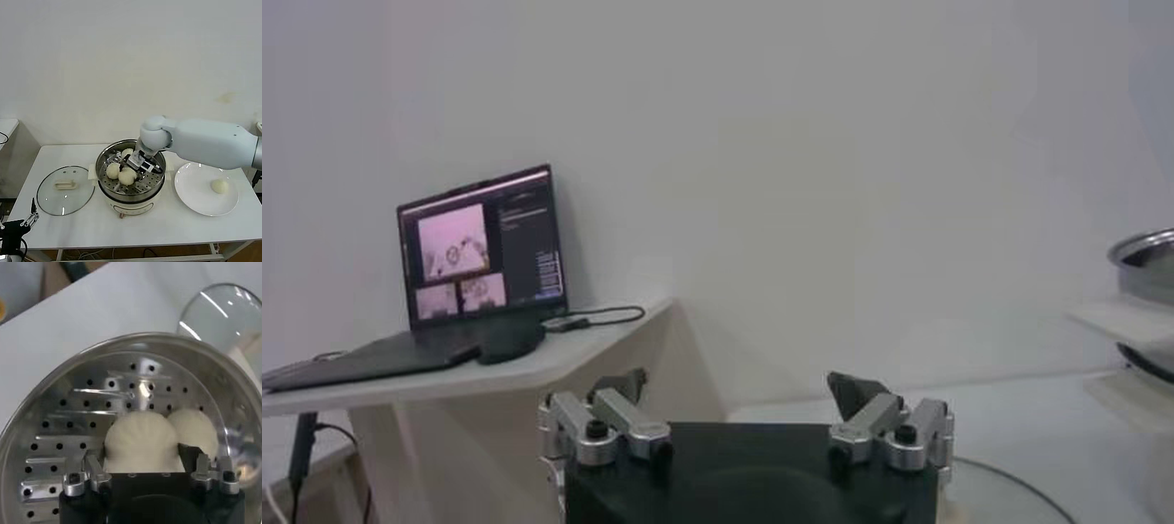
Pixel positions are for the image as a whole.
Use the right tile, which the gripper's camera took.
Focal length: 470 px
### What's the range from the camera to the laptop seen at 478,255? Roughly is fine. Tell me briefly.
About 89 cm from the camera.

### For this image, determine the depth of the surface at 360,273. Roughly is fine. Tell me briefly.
103 cm.

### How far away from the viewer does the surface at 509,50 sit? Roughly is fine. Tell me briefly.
Looks like 86 cm.

